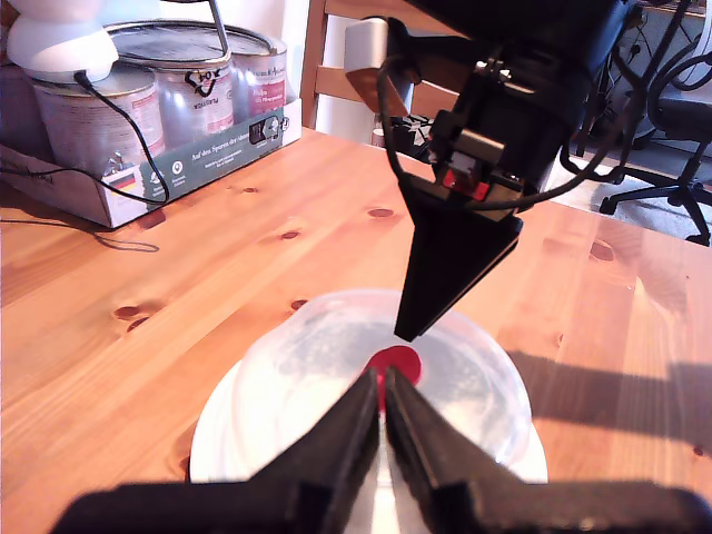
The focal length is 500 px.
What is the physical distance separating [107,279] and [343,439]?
39.4 cm

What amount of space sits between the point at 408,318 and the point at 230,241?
27.3cm

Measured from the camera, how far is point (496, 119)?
0.247m

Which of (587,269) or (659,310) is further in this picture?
(587,269)

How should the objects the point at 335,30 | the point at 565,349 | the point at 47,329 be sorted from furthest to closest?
1. the point at 335,30
2. the point at 565,349
3. the point at 47,329

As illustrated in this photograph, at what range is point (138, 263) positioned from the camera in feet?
1.462

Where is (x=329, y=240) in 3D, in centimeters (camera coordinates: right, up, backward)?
(-3.9, 3.6, -50.4)

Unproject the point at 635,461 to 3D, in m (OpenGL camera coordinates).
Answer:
(0.173, -0.120, -0.327)

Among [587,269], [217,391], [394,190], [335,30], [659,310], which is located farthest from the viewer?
[335,30]

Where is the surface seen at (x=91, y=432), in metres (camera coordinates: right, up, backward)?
(-0.166, -0.094, -0.304)

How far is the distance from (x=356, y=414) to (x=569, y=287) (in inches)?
16.57

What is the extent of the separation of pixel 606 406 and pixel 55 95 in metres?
0.507

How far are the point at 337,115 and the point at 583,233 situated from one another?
2.364 ft

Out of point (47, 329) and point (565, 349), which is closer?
point (47, 329)

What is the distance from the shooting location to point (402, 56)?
27.0 cm

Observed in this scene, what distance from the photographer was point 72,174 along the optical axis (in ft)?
1.502

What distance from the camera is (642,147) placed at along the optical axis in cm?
303.4

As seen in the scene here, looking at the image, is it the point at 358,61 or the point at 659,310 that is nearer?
the point at 358,61

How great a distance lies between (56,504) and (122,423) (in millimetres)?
56

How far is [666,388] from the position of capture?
1.254ft

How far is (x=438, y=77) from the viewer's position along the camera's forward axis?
0.936ft

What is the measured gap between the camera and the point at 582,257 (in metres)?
0.523

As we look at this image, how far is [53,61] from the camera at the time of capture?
421mm
